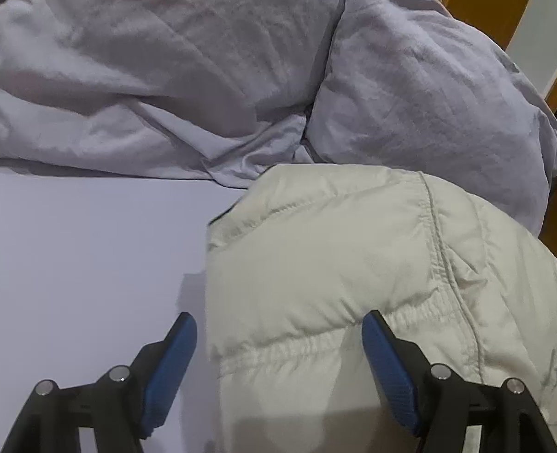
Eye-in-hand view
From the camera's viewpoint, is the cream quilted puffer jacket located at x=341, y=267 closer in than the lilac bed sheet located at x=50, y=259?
yes

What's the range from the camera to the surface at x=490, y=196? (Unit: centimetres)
Roughly 36.5 centimetres.

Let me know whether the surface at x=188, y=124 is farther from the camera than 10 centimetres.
yes

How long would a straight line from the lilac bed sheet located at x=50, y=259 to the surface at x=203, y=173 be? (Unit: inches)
My estimate is 8.7 inches.

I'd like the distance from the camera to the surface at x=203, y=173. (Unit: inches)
Its depth is about 14.3 inches.

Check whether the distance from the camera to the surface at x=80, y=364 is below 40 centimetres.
yes

